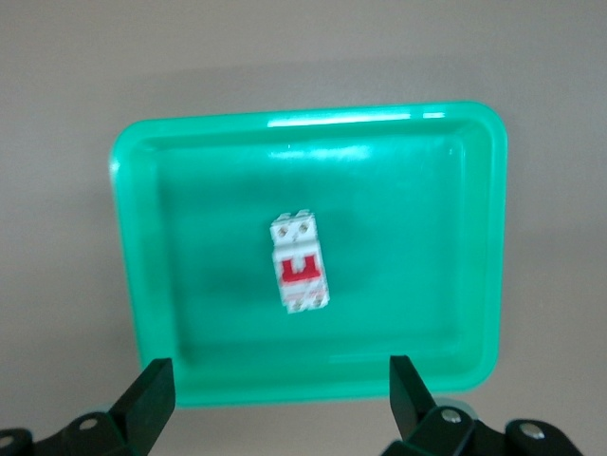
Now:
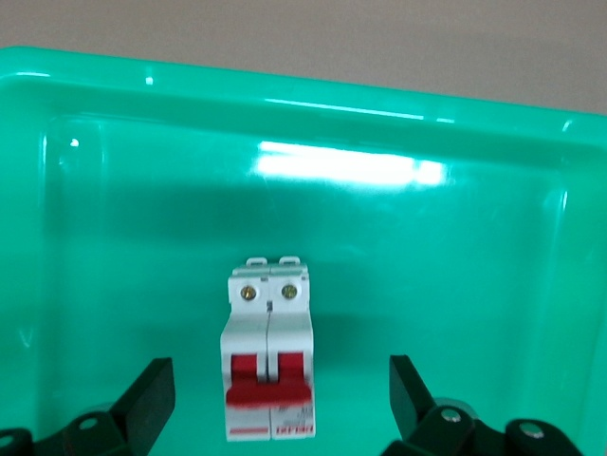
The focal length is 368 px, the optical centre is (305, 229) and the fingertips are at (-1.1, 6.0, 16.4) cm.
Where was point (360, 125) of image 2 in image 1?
[331, 130]
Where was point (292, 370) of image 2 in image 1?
[310, 264]
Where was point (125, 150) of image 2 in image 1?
[199, 164]
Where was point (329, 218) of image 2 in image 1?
[323, 184]
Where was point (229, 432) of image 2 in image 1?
[284, 298]
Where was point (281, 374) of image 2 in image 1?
[305, 267]
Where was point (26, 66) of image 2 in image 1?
[147, 131]
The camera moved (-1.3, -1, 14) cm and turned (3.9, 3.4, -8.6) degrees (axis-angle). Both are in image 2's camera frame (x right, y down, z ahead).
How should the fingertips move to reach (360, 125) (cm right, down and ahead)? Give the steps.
In image 1: (331, 130)
Lens distortion: small
Without the rotation = (331, 130) rotated by (-3.9, -3.4, 8.6) degrees = (321, 160)
Parallax in x = 321 - 360 = -39 px
Pixels from centre = 321 - 305 = 16 px
Depth = (focal length * move right - pixels from centre * move ahead) / parallax = (368 * (-1.3) - 16 * 14) / (-39) = (-478.4 - 224) / (-39) = -702.4 / (-39) = 18.0 cm
Right of the camera = (x - centre x) * depth / focal length = (360 - 305) * 18.0 / 368 = 2.7 cm
Down from the camera = (y - centre y) * depth / focal length = (125 - 229) * 18.0 / 368 = -5.1 cm
From the fingertips = (right, down, depth) - fingertips = (2.7, -5.1, 18.0) - (-1.1, 6.0, 16.4) = (3.8, -11.1, 1.6) cm
If I closed now, would that point be between the fingertips? no
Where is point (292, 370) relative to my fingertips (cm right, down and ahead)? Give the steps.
In image 1: (310, 264)
Lens distortion: small
Without the rotation = (310, 264) rotated by (-3.9, -3.4, 8.6) degrees = (281, 288)
Parallax in y = 288 - 370 = -82 px
Pixels from centre = 288 - 229 = 59 px
Depth = (focal length * move down - pixels from centre * move ahead) / parallax = (368 * (-1) - 59 * 14) / (-82) = (-368 - 826) / (-82) = -1194 / (-82) = 14.6 cm
Right of the camera = (x - centre x) * depth / focal length = (292 - 305) * 14.6 / 368 = -0.5 cm
Down from the camera = (y - centre y) * depth / focal length = (370 - 229) * 14.6 / 368 = 5.6 cm
From the fingertips = (right, down, depth) - fingertips = (-0.5, 5.6, 14.6) - (-1.1, 6.0, 16.4) = (0.6, -0.4, -1.8) cm
If I closed now, would that point be between the fingertips? yes
